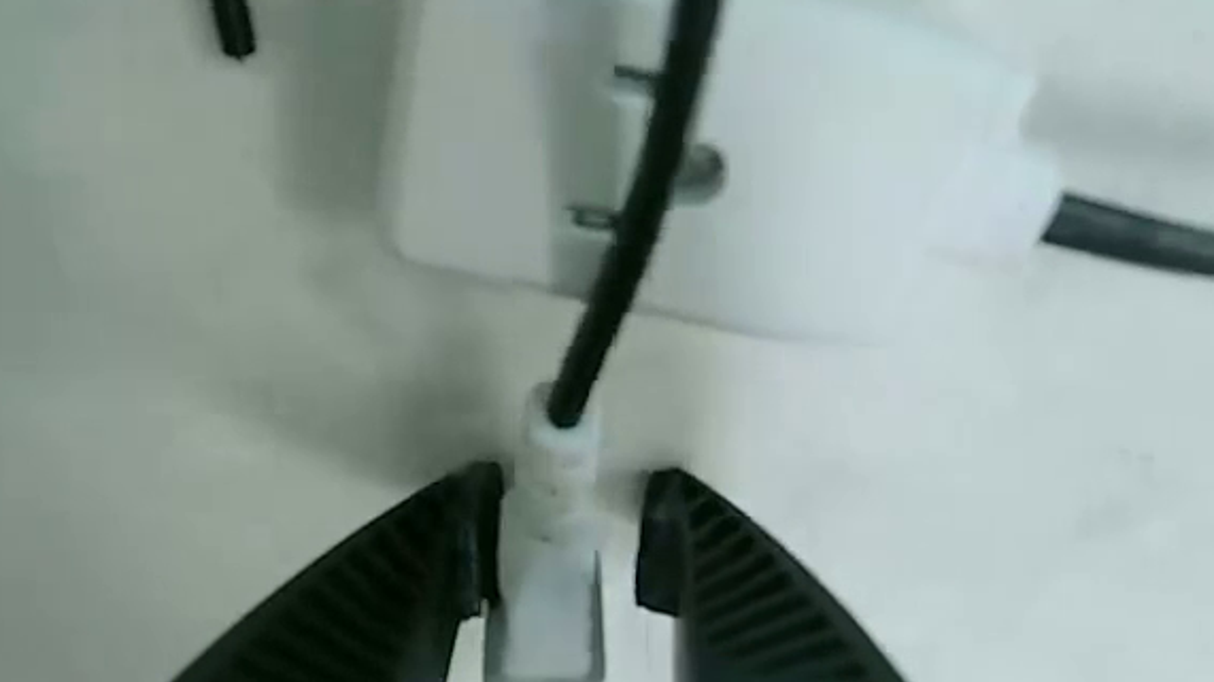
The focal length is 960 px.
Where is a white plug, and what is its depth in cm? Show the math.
Position in the image: (543, 629)
Edge pixels: (498, 555), (598, 555)
Size in the image = 598 - 498 = 100 px
Actual size ≈ 1.2 cm
Distance = focal length × actual size / size in the image = 960 × 1.2 / 100 = 11.5 cm
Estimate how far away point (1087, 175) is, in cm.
9.8
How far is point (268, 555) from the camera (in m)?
0.127
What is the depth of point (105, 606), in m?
0.133
